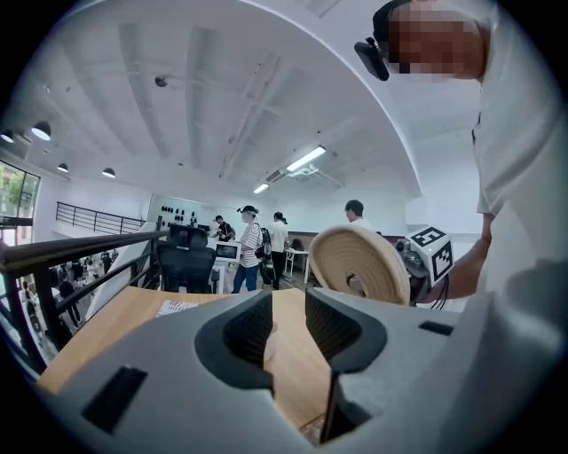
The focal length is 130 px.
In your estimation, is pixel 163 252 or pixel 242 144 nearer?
pixel 163 252

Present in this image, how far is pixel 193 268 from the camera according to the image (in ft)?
3.122

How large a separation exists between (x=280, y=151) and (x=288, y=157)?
11.87 inches

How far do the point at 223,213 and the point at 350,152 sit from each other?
529.2 centimetres

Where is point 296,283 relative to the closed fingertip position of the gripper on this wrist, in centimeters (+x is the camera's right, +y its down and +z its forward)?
(24.5, 142.0, 315.9)

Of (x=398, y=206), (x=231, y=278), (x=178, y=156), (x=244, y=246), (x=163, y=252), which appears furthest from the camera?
(x=178, y=156)

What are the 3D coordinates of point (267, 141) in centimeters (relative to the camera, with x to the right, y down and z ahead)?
(-48.4, -211.5, 303.3)

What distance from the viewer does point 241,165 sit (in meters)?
4.340

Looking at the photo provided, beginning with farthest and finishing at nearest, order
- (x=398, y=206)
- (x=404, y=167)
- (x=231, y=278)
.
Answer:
(x=231, y=278)
(x=398, y=206)
(x=404, y=167)

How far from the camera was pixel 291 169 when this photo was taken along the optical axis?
10.238 ft

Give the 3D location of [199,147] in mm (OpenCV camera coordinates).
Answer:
(-2801, -2502, 3506)

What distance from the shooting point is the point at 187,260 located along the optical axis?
36.45 inches

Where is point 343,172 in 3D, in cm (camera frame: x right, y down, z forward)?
(159.1, -149.3, 346.1)

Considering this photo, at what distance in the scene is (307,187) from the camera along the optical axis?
476.8cm

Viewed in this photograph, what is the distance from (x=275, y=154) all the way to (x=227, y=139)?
1354mm

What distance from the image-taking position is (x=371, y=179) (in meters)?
2.885

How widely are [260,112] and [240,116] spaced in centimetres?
58.5

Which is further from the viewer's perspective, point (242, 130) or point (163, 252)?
point (242, 130)

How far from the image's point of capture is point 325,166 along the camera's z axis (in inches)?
135.21

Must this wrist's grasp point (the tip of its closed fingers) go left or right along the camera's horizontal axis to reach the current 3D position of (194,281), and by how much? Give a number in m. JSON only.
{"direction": "left", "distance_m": 0.794}

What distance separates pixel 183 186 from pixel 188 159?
1.327 m

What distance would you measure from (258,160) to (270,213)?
2640 millimetres

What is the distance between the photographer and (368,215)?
114.05 inches

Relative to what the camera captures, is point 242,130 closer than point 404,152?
No

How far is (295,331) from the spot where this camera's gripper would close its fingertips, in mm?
604

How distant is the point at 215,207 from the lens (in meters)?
5.510

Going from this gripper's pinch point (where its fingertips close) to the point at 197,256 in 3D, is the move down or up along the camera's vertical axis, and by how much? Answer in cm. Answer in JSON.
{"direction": "down", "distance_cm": 19.7}
